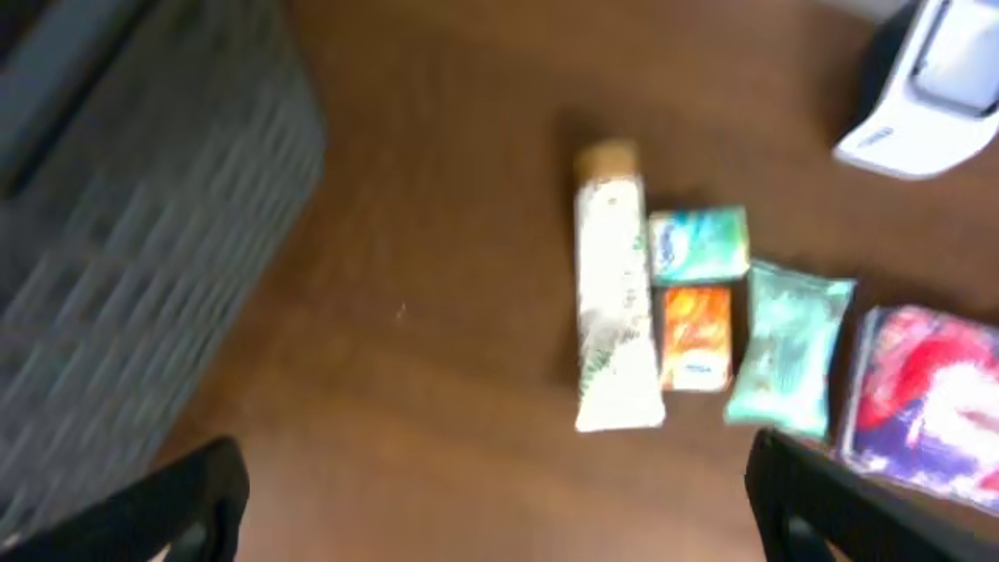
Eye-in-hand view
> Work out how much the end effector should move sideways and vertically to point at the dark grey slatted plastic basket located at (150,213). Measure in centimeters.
left: 15.1, up: 0.3
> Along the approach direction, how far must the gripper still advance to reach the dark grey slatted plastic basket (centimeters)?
13.7
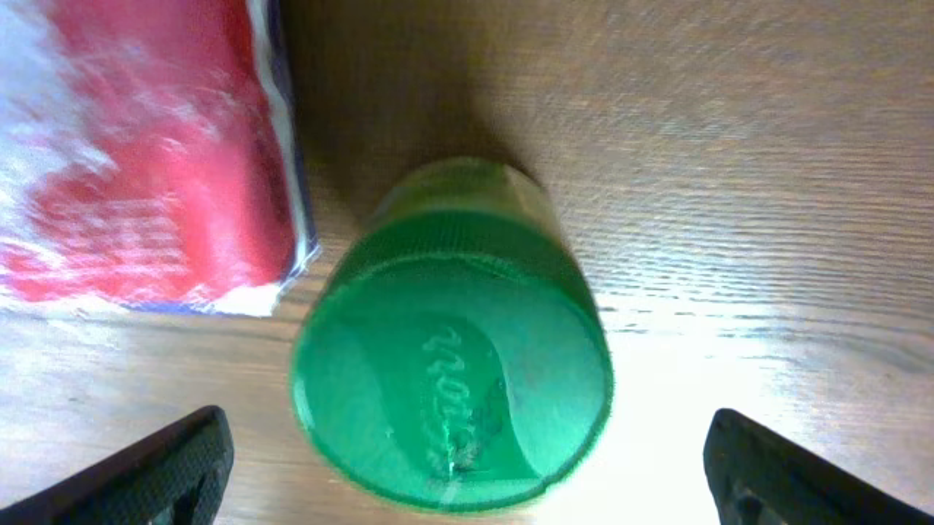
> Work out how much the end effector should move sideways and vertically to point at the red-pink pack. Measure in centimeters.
left: 7.0, up: 3.6
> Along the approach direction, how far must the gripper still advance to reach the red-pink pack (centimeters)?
3.1
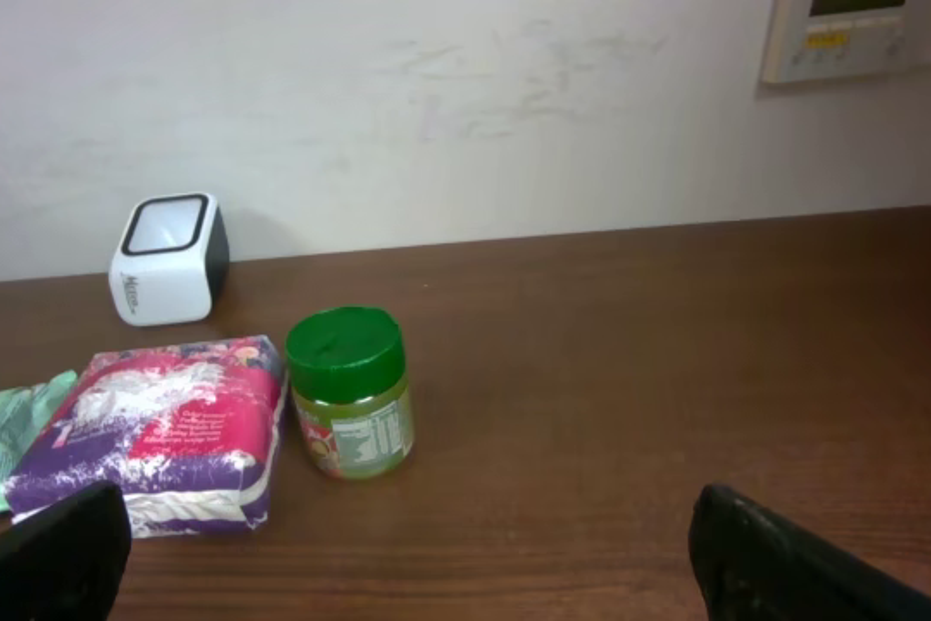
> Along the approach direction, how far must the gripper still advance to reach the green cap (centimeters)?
19.6
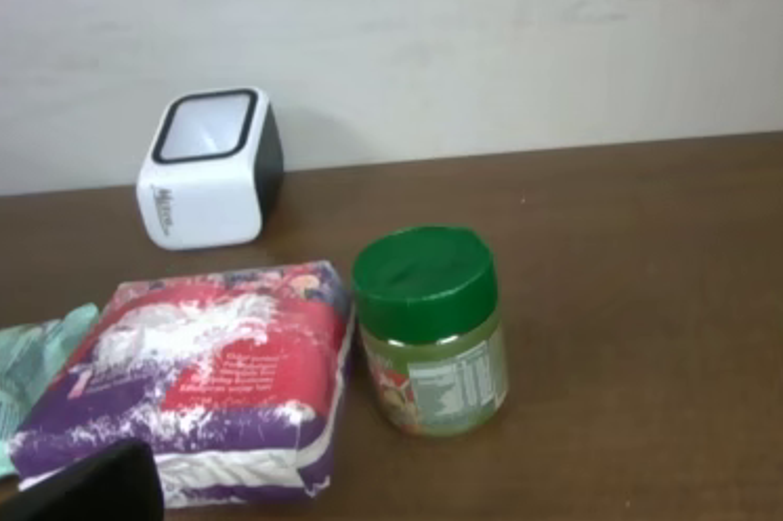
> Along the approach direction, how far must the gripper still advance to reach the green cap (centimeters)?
19.6
